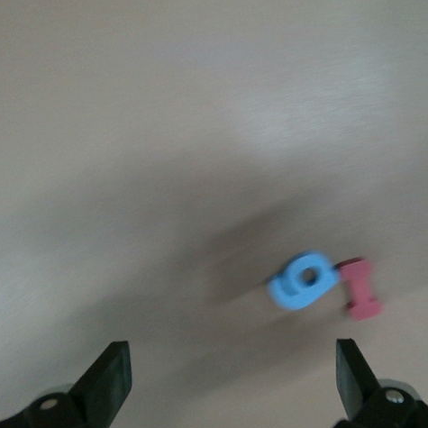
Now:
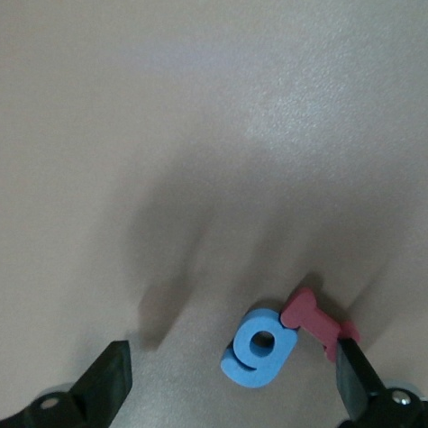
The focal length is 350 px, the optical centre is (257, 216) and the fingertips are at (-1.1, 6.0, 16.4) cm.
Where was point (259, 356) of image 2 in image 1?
[302, 286]
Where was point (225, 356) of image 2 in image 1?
[273, 279]
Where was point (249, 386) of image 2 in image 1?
[286, 307]
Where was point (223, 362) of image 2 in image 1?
[270, 284]
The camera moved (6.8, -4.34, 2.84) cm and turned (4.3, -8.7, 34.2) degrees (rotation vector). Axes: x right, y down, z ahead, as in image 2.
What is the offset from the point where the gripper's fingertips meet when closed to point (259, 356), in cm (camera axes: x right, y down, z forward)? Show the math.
In image 1: (302, 286)
Lens distortion: small
Corrected for the turn = (302, 286) rotated by (-4.3, 8.7, -34.2) degrees = (397, 260)
Disparity in x = 397 - 259 = 138 px
Pixels from centre = 397 - 257 = 140 px
Depth = (focal length × move right - pixels from centre × move ahead) / disparity = (350 × 6.8 - 140 × 2.84) / 138 = (2380 - 397.6) / 138 = 1982.4 / 138 = 14.4 cm
Right of the camera = (x - centre x) × depth / focal length = (259 - 257) × 14.4 / 350 = 0.1 cm
Down from the camera = (y - centre y) × depth / focal length = (356 - 216) × 14.4 / 350 = 5.8 cm
Offset = (right, down, depth) - fingertips = (0.1, 5.8, 14.4) - (-1.1, 6.0, 16.4) = (1.2, -0.2, -2.0) cm
Between the fingers? yes
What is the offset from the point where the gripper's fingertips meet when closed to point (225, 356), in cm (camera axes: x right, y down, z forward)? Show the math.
In image 1: (273, 279)
Lens distortion: small
Corrected for the turn = (273, 279) rotated by (-4.3, 8.7, -34.2) degrees = (367, 270)
Disparity in x = 367 - 225 = 142 px
Pixels from centre = 367 - 257 = 110 px
Depth = (focal length × move right - pixels from centre × move ahead) / disparity = (350 × 6.8 - 110 × 2.84) / 142 = (2380 - 312.4) / 142 = 2067.6 / 142 = 14.6 cm
Right of the camera = (x - centre x) × depth / focal length = (225 - 257) × 14.6 / 350 = -1.3 cm
Down from the camera = (y - centre y) × depth / focal length = (356 - 216) × 14.6 / 350 = 5.8 cm
Offset = (right, down, depth) - fingertips = (-1.3, 5.8, 14.6) - (-1.1, 6.0, 16.4) = (-0.2, -0.2, -1.8) cm
Between the fingers? yes
